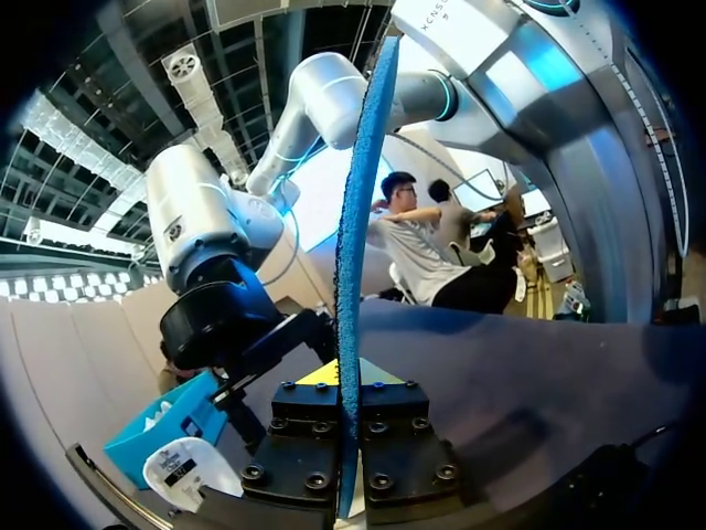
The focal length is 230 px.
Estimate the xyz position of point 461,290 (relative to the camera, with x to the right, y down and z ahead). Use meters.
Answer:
(0.552, 0.105, 1.075)

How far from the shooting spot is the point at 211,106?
3.089 m

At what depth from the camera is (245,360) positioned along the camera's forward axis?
16.1 centimetres

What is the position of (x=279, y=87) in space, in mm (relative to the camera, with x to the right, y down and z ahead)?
(-1534, -3897, 3694)

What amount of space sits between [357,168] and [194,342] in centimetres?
11.6

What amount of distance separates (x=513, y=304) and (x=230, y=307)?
1952 millimetres

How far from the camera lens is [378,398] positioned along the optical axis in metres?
0.073

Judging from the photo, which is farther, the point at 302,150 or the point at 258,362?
the point at 302,150

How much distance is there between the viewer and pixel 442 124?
1.452ft

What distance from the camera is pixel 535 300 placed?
52.03 inches

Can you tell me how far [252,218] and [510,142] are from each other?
505 mm

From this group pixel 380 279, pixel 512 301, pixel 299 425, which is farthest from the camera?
pixel 380 279

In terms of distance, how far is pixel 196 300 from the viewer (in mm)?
109

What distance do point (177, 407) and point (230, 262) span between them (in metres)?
0.460

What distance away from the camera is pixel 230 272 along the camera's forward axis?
167 mm

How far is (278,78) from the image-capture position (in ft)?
11.287

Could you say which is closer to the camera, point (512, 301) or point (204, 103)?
point (512, 301)

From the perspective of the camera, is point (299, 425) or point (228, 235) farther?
point (228, 235)

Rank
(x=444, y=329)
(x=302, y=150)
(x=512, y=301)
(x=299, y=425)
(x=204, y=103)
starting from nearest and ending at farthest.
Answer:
(x=299, y=425)
(x=444, y=329)
(x=302, y=150)
(x=512, y=301)
(x=204, y=103)

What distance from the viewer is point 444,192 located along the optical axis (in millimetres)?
1858

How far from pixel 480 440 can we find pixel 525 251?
2029mm

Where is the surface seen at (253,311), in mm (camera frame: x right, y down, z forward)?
(-62, 27, 138)

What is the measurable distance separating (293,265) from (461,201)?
6.325 ft
